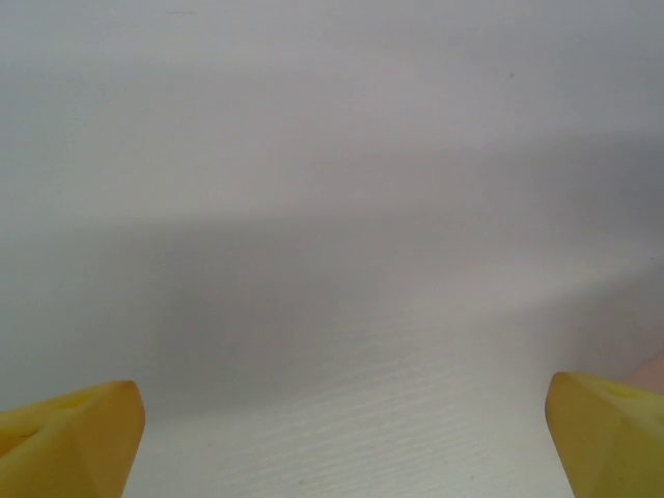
A straight line from the surface at (502, 64) to the surface at (572, 221) would be 12.8 centimetres long.
Looking through the camera, the surface at (535, 150) is about 28.0 centimetres away.
The surface at (502, 64) appears at a camera distance of 30.1 centimetres.
Of the surface at (236, 383) and the surface at (572, 221), the one sitting further away is the surface at (572, 221).
The real-world distance between the surface at (168, 186) and the surface at (236, 383) is approximately 10.5 centimetres.
In this image, the depth of the surface at (168, 186) is roughly 20.9 centimetres.
The distance between the lens and the surface at (305, 382) is 19.4 centimetres.
A string stretched from the surface at (305, 382) to the surface at (157, 358) would measure 6.9 centimetres.
